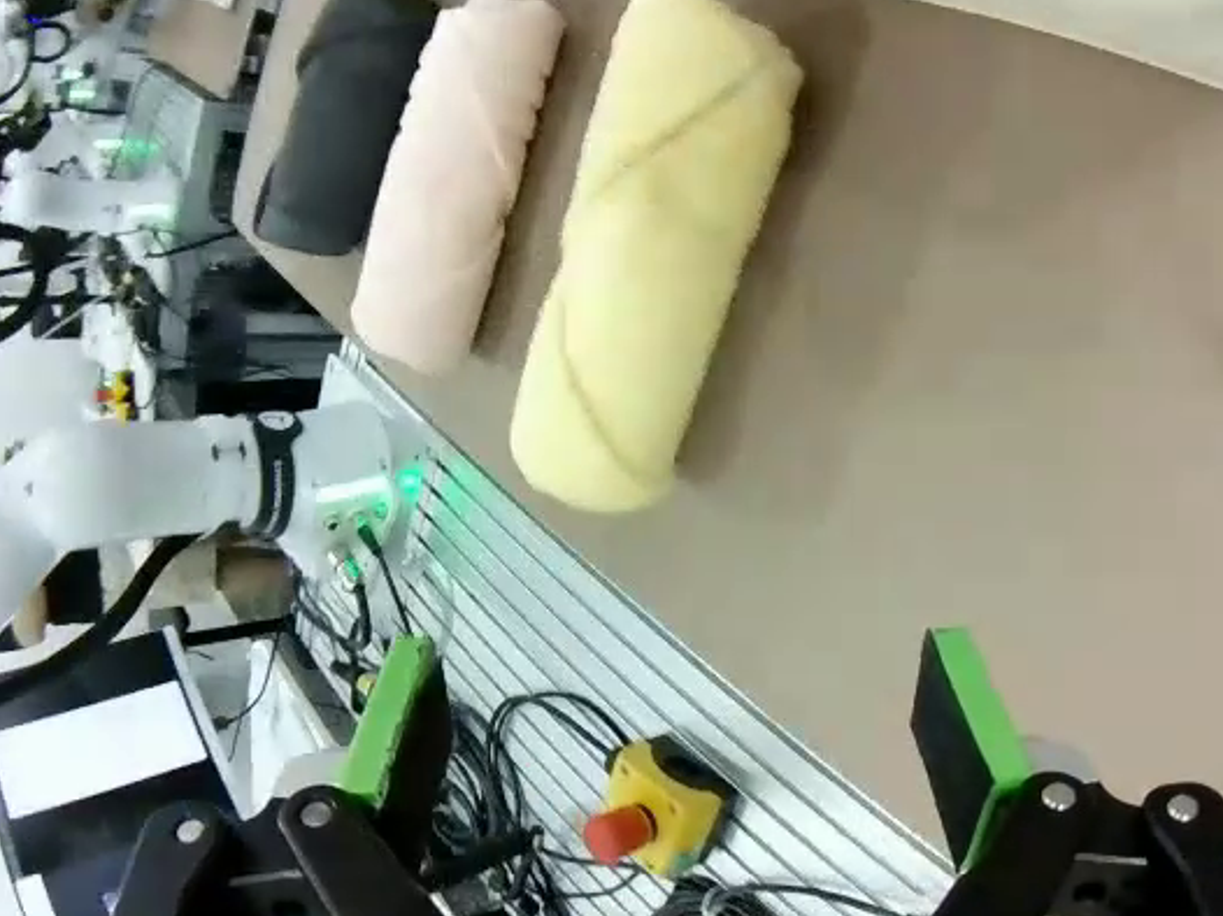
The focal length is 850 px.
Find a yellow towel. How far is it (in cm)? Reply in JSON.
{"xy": [689, 124], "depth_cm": 30.3}
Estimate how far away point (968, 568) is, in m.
0.309
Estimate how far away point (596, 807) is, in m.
0.674
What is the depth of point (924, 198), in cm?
31.0
